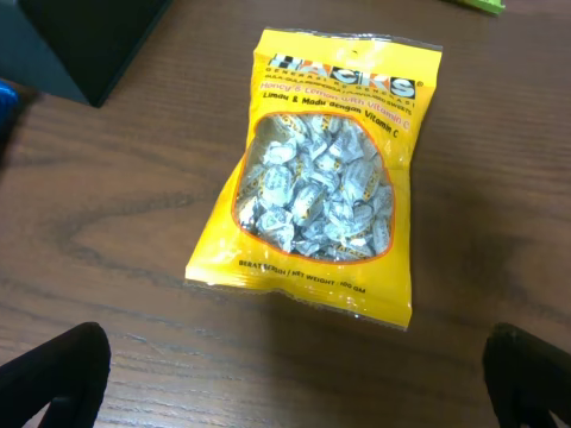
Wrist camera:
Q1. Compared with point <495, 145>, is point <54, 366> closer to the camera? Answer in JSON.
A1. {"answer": true}

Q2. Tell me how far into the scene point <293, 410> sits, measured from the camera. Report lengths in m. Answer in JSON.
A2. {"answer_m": 0.181}

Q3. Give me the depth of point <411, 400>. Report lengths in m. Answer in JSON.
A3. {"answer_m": 0.183}

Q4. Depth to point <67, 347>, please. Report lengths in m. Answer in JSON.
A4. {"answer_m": 0.080}

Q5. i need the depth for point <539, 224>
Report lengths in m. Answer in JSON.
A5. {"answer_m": 0.216}

